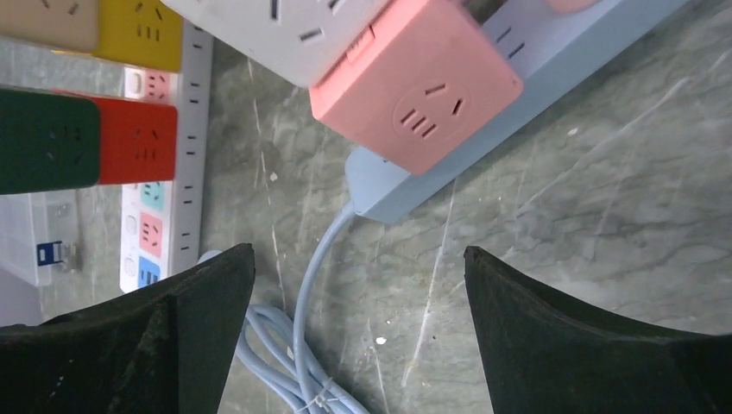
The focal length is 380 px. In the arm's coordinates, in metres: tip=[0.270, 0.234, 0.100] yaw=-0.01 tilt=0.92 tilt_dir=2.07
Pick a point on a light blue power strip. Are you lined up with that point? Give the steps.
Light blue power strip: pixel (572, 42)
Going straight down, the gripper lands at: (442, 224)
Gap right in the image ≈ 0.069 m
Gap up in the image ≈ 0.081 m
Image right, in the arm's axes = (cos(yaw), sin(yaw)) = (cos(-0.01), sin(-0.01)) = (1.000, -0.010)
Image up, in the arm's axes = (-sin(yaw), cos(yaw)) = (0.010, 1.000)
Move = gap right × image right + gap up × image up = 0.069 × (1.000, -0.010) + 0.081 × (0.010, 1.000) = (0.070, 0.080) m
Goal = tip + move = (0.270, 0.234) + (0.070, 0.080) = (0.340, 0.314) m
Distance to move = √(0.070² + 0.080²) = 0.106 m
Lined up (within 0.02 m)? 0.106 ≥ 0.02, so no
